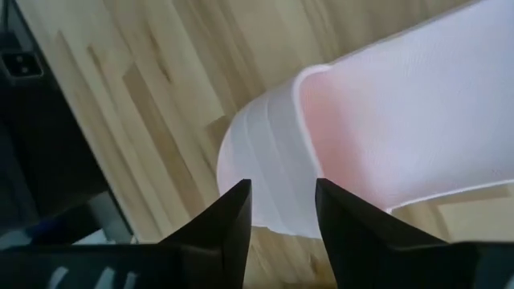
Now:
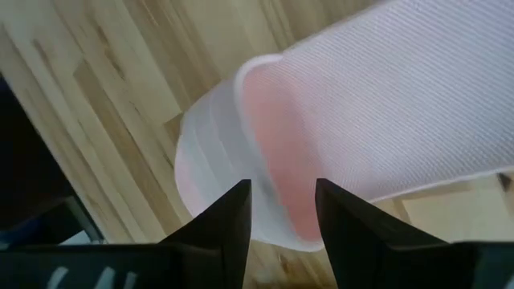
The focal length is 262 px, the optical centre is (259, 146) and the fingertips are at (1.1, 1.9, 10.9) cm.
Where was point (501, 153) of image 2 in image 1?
out of view
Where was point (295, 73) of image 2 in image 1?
[343, 82]
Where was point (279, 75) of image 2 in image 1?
[329, 84]
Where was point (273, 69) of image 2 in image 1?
[324, 78]
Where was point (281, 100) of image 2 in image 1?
[327, 107]
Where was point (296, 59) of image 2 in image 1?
[346, 69]
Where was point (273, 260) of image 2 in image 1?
[303, 260]
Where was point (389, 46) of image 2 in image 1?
[443, 56]
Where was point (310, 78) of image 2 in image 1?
[356, 87]
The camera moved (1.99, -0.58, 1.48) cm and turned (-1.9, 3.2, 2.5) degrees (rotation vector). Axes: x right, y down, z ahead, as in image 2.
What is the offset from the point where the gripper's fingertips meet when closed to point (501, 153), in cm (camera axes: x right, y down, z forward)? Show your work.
Match in image 1: out of view, so can't triangulate
Depth ≈ 11.3 cm
Right of the camera ≈ 10.6 cm
Down from the camera ≈ 0.3 cm
From the fingertips = (right, down, depth) − fingertips = (10.6, 0.3, 11.3) − (1.1, 1.9, 10.9) = (9.5, -1.6, 0.4) cm
Between the fingers? no
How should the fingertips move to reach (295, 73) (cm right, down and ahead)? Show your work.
Match in image 1: (343, 82)
Lens distortion: small
Without the rotation = (343, 82) rotated by (1.9, -3.2, -2.5) degrees = (325, 71)
Shift in x = 325 − 295 = 30 px
Pixels from centre = 325 − 259 = 66 px
Depth = (focal length × move right − pixels from centre × move ahead) / shift = (262 × 1.99 − 66 × 1.48) / 30 = (521.38 − 97.68) / 30 = 423.7 / 30 = 14.1 cm
Right of the camera = (x − centre x) × depth / focal length = (295 − 259) × 14.1 / 262 = 1.9 cm
Down from the camera = (y − centre y) × depth / focal length = (73 − 146) × 14.1 / 262 = -3.9 cm
From the fingertips = (right, down, depth) − fingertips = (1.9, -3.9, 14.1) − (1.1, 1.9, 10.9) = (0.8, -5.8, 3.2) cm
Between the fingers? no
